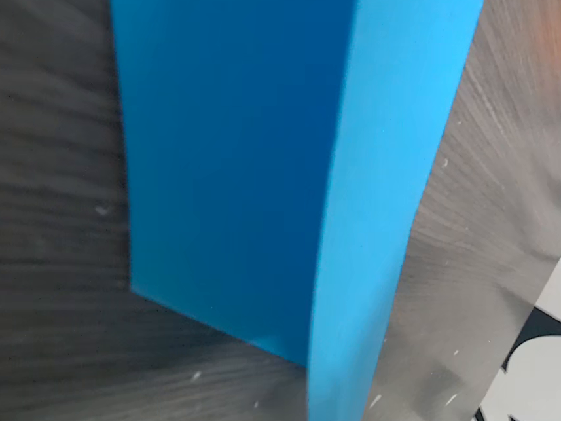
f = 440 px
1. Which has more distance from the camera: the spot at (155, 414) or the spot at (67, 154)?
spot at (155, 414)
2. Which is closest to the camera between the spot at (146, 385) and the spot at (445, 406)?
spot at (146, 385)
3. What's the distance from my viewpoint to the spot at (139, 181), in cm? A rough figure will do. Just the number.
7
